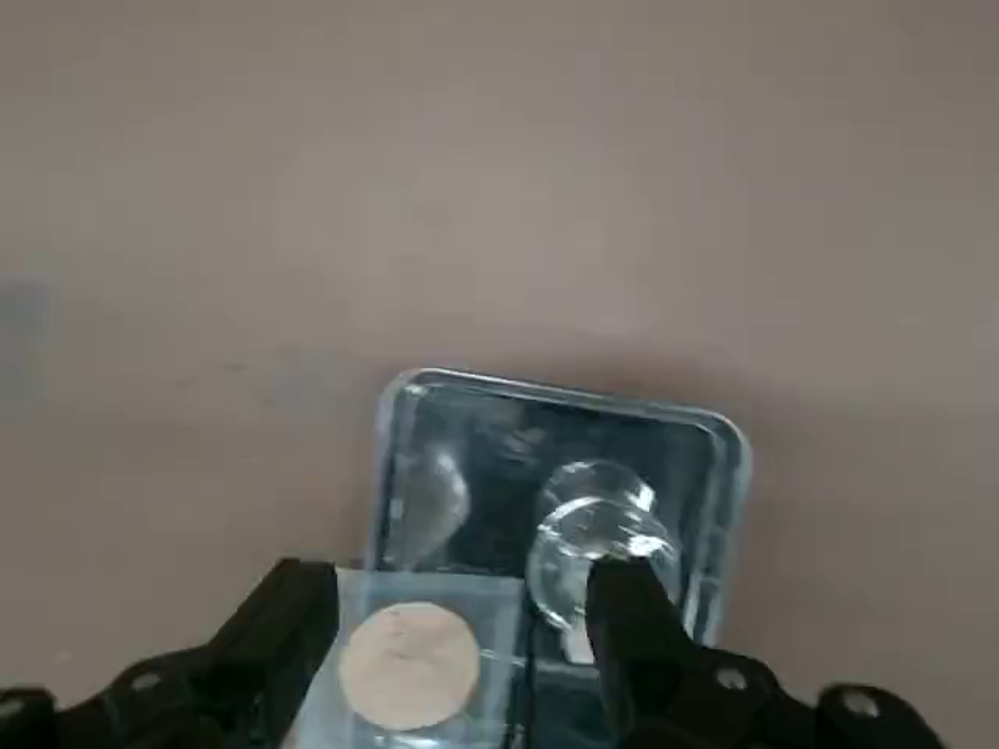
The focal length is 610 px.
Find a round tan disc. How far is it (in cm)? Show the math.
Location: (408, 670)
Endpoints: (339, 666), (478, 666)
Span in the image = 478 - 339 = 139 px
True span ~ 8.2 cm
Depth = focal length * true span / span in the image = 610 * 8.2 / 139 = 36.0 cm
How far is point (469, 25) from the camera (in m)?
0.33
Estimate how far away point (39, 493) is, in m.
0.39
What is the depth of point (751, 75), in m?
0.32
